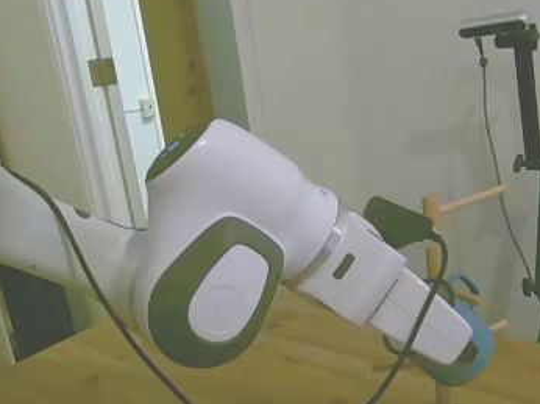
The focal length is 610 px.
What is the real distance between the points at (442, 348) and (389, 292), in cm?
5.8
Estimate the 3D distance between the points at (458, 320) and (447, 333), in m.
0.012
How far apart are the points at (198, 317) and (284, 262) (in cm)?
7.7
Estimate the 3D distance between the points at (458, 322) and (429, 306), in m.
0.027
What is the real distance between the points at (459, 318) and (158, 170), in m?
0.247
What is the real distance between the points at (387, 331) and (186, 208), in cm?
17.0
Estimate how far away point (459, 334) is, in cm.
45.8
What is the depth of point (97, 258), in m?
0.502
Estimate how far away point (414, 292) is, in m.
0.448
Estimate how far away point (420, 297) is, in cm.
44.8
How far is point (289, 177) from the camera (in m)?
0.466
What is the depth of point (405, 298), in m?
0.448
